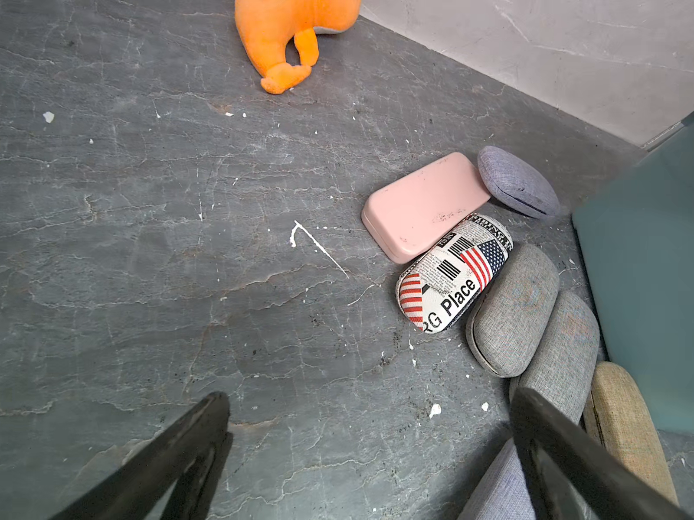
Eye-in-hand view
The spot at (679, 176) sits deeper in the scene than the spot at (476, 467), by 4 cm.
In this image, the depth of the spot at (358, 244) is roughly 28 cm.
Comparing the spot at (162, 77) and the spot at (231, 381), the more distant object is the spot at (162, 77).
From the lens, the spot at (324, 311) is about 25 cm away.
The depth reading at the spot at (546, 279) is 29 cm.
